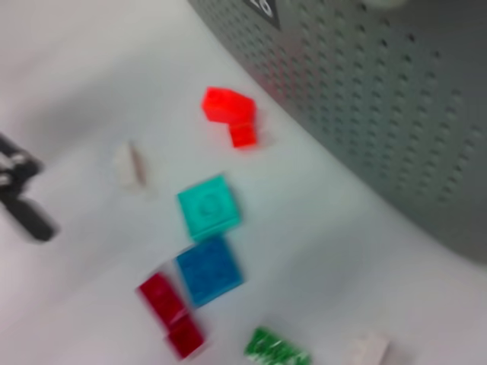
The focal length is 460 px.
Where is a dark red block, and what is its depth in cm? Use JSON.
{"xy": [157, 292], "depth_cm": 26.4}
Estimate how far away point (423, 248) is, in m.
0.258
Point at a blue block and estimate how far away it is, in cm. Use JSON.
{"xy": [208, 269], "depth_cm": 26.8}
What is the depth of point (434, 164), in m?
0.192
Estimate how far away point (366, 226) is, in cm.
26.9
